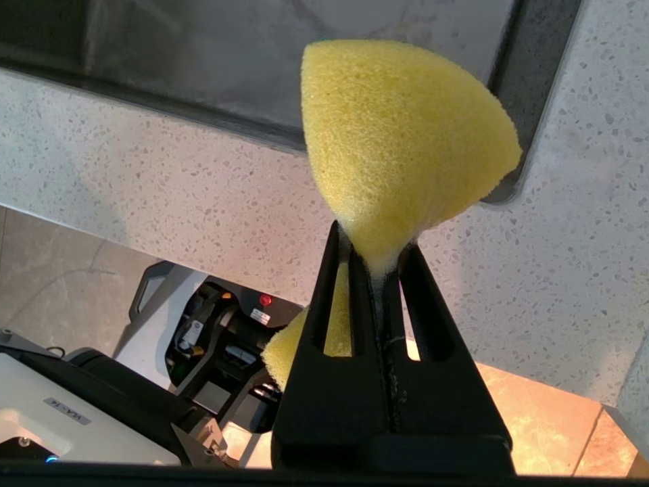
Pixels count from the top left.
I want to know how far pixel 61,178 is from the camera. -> The depth is 33 cm.
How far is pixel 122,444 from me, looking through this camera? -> Looks like 36 cm.
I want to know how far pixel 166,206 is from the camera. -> Roughly 32 cm from the viewpoint.
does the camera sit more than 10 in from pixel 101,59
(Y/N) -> Y
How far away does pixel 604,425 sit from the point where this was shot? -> Around 116 cm.
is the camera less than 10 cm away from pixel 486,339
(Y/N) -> N
